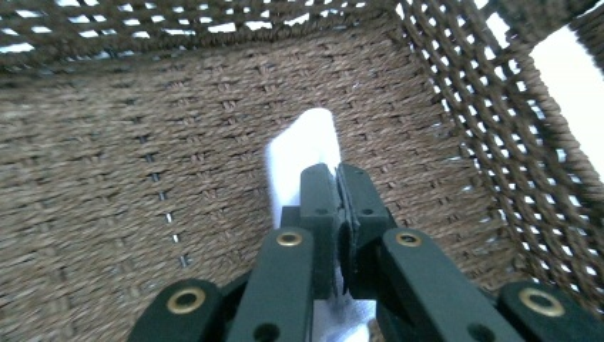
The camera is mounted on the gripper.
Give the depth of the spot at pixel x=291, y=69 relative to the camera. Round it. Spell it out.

eight inches

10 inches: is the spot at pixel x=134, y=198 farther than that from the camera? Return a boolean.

false

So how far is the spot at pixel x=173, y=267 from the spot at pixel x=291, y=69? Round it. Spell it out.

five inches

